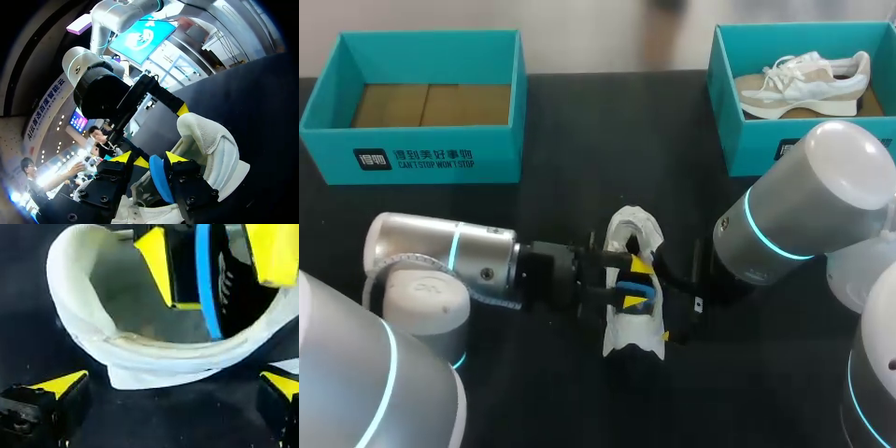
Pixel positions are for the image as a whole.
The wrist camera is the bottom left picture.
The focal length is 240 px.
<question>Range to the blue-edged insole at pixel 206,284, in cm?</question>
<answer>The blue-edged insole at pixel 206,284 sits about 9.0 cm away.</answer>
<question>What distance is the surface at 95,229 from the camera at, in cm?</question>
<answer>The camera is 9.8 cm from the surface at 95,229.</answer>
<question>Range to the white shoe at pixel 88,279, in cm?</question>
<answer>About 9.8 cm.</answer>
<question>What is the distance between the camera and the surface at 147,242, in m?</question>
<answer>Roughly 0.096 m from the viewpoint.</answer>
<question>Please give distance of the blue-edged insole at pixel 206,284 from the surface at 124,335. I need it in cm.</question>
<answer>Close to 4.3 cm.</answer>
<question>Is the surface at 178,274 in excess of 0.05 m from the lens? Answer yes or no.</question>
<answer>Yes</answer>
